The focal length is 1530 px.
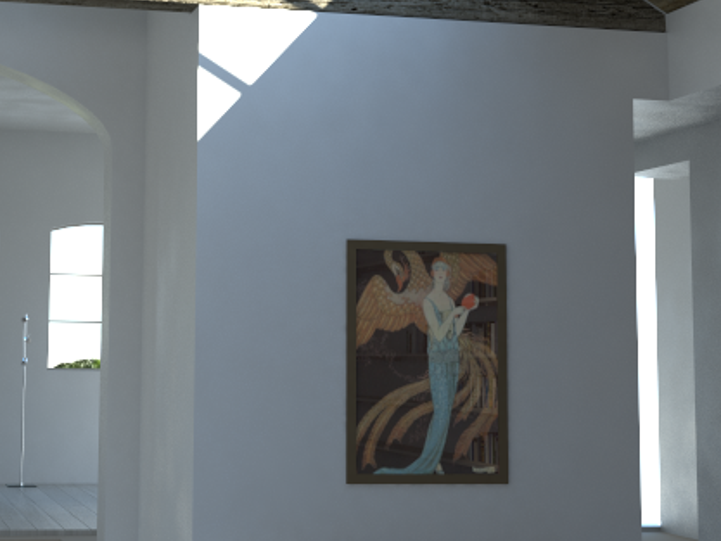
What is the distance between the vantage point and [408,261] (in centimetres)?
681

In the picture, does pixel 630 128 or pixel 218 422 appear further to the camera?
pixel 630 128

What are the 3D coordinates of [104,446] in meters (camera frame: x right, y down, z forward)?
(-1.28, 0.89, 7.67)

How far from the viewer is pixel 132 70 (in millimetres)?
7752

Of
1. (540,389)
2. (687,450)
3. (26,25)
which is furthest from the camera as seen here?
(687,450)

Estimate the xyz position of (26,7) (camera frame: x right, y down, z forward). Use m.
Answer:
(-1.69, -1.33, 7.60)

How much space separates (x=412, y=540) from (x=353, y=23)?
7.42 ft

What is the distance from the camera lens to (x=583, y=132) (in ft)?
23.3

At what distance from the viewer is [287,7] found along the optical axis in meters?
6.72

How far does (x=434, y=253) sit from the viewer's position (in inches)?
270

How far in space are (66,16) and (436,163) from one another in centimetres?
215

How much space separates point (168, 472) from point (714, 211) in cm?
304

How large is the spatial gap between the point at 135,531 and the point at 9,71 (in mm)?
2405

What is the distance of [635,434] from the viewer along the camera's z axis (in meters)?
7.10

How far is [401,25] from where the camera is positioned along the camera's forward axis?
686 centimetres

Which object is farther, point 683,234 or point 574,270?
point 683,234

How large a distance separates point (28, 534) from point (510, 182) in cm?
402

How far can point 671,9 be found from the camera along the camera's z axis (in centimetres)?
721

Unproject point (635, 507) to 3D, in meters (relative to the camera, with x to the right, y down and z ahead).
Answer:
(1.20, 1.04, 7.08)

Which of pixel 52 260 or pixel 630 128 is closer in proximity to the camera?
pixel 630 128

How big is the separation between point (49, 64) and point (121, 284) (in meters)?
1.18

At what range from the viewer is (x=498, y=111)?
6.98 metres

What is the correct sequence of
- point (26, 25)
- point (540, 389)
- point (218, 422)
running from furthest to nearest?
point (26, 25)
point (540, 389)
point (218, 422)
